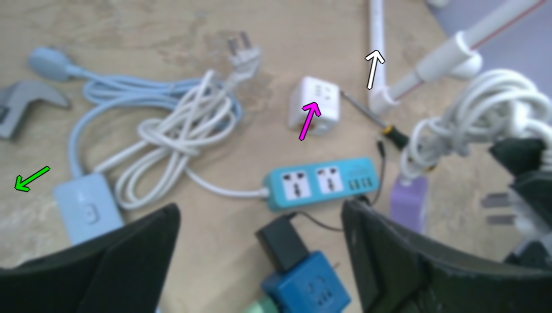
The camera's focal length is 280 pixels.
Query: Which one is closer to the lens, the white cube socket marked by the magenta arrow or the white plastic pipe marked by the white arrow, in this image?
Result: the white cube socket
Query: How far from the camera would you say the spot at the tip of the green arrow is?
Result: ~27 centimeters
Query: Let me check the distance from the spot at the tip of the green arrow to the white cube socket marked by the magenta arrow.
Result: ~33 centimeters
